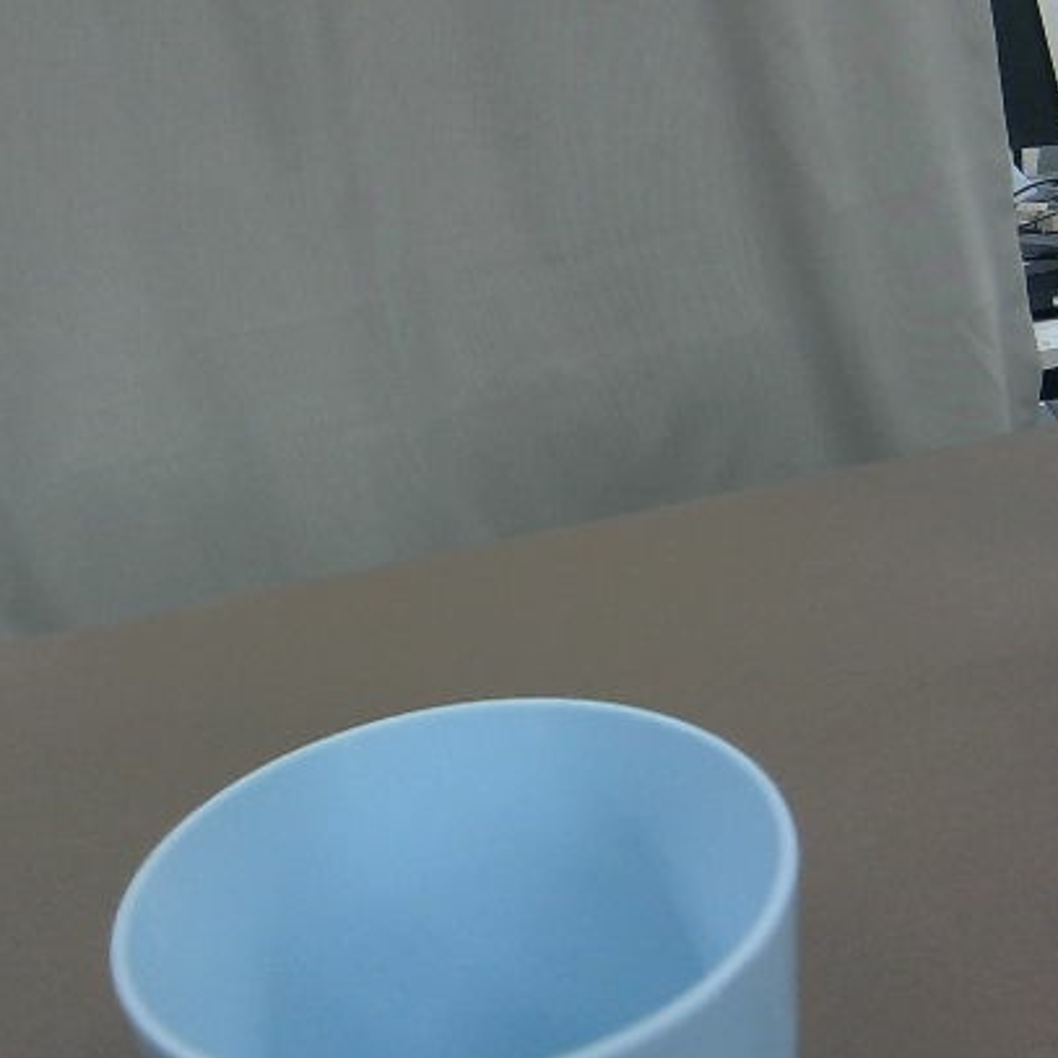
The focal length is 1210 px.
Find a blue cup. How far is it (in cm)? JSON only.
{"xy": [490, 879], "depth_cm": 18.9}
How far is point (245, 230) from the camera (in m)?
1.065
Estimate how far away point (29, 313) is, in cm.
107.1
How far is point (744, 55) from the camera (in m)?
1.047
